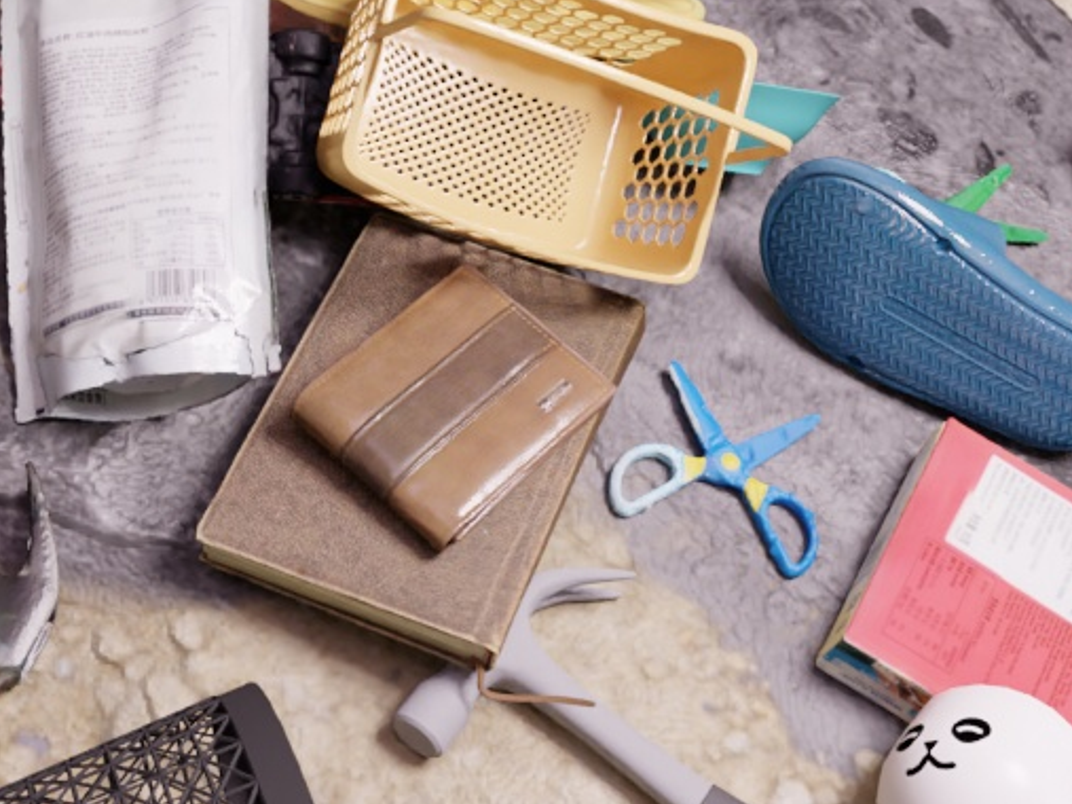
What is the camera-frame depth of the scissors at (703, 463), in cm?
95.8
